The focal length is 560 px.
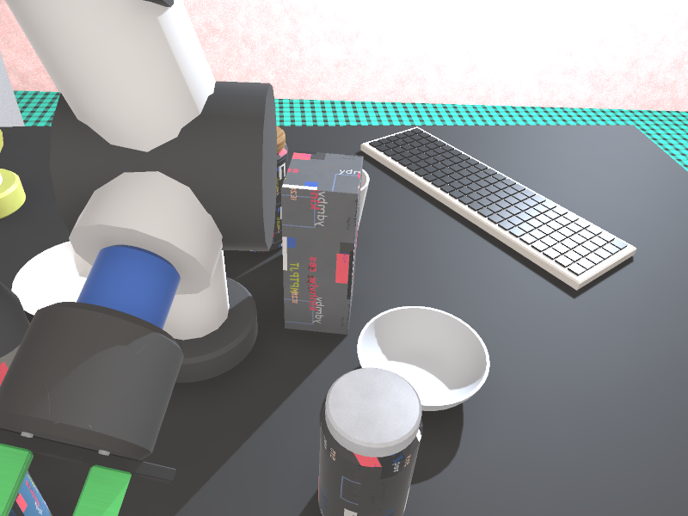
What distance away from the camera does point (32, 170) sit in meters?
0.856

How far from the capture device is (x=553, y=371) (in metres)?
0.588

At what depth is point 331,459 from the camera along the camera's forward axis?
0.388 meters

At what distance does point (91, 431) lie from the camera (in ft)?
0.794

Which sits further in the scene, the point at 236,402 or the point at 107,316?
the point at 236,402

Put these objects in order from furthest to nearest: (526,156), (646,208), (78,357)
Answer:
(526,156), (646,208), (78,357)

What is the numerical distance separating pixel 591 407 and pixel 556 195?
16.13 inches

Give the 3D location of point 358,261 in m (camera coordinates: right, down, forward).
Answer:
(0.018, 0.005, 0.718)

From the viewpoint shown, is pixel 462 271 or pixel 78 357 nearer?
pixel 78 357

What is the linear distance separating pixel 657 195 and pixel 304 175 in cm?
64.4

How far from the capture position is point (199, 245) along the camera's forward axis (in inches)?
11.85

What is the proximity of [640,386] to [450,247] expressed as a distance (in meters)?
0.280

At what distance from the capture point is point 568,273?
696 millimetres

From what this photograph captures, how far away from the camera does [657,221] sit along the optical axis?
82.6cm

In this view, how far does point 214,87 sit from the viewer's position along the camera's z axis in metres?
0.321

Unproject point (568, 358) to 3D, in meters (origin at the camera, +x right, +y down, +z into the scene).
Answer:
(0.243, 0.108, 0.604)

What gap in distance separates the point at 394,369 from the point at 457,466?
116mm

